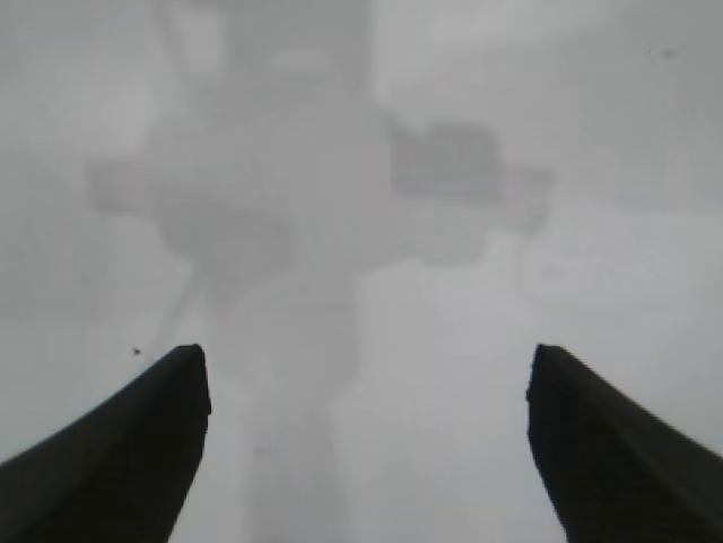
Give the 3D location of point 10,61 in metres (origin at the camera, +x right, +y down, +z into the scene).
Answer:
(-0.129, -0.070, 0.213)

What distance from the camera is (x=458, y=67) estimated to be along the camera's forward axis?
0.209m

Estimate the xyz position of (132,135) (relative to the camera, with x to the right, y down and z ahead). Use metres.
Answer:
(-0.089, -0.046, 0.222)

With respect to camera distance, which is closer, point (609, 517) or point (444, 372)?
point (609, 517)

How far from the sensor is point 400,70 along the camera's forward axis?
20.9cm

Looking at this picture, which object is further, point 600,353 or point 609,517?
point 600,353

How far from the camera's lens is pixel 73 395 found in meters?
0.272

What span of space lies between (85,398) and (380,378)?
0.451 feet

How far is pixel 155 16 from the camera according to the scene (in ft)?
0.673

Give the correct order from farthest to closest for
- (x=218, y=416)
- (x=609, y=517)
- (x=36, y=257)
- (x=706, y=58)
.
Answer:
(x=218, y=416) > (x=36, y=257) > (x=706, y=58) > (x=609, y=517)

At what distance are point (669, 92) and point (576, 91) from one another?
33mm

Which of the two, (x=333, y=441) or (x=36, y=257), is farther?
(x=333, y=441)

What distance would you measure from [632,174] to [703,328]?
7.8 cm

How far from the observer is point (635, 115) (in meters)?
0.213

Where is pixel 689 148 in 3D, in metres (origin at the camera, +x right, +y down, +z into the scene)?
(0.119, -0.040, 0.217)

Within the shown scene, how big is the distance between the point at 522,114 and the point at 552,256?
2.33 inches

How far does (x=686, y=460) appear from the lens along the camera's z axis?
80 mm

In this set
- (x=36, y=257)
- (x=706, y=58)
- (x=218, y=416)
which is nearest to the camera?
(x=706, y=58)

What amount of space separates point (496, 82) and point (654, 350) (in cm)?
13.5

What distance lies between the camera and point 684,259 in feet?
0.772

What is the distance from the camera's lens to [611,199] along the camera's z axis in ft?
0.742

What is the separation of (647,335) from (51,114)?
0.254 metres

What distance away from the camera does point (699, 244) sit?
233mm
